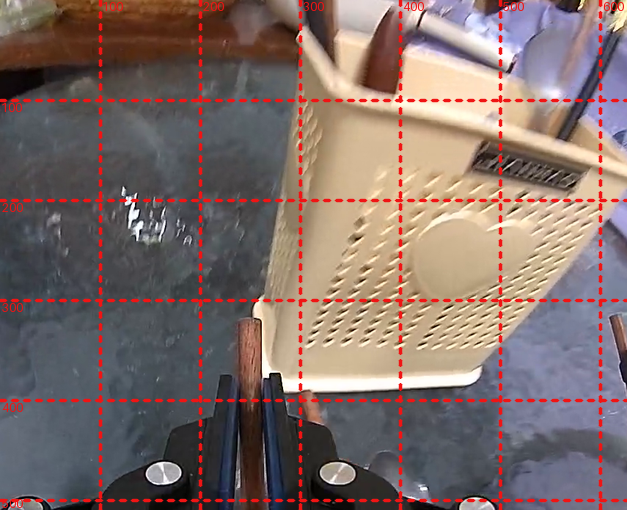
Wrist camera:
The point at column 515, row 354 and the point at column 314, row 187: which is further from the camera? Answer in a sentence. Of the pair the point at column 515, row 354 and the point at column 314, row 187, the one farther out is the point at column 515, row 354.
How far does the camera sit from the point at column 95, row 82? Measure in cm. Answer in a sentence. From the viewpoint of this photo, the point at column 95, row 82 is 44.1 cm away.
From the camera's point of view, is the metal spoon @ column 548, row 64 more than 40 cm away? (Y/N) N.
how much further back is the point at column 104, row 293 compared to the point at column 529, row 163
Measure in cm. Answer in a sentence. Along the depth axis, the point at column 104, row 293 lies beyond the point at column 529, row 163 by 9.8 cm.
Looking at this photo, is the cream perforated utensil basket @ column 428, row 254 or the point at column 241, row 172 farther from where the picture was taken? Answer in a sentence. Ranking the cream perforated utensil basket @ column 428, row 254 and the point at column 241, row 172 by depth, the farther comes out as the point at column 241, row 172.
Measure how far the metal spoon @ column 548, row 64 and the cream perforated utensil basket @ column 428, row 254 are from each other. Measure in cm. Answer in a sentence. The actual distance between the metal spoon @ column 548, row 64 and the cream perforated utensil basket @ column 428, row 254 is close to 11.5 cm.
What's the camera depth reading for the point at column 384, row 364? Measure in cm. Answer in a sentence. In camera coordinates, the point at column 384, row 364 has a depth of 22.1 cm.
